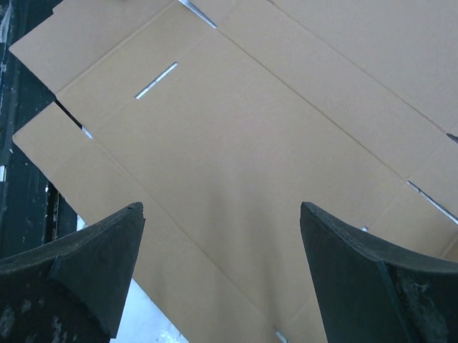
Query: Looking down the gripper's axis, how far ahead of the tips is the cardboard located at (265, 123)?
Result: Approx. 14.1 cm
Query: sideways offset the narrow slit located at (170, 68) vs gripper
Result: Left by 5.9 cm
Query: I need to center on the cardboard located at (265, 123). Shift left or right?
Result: Right
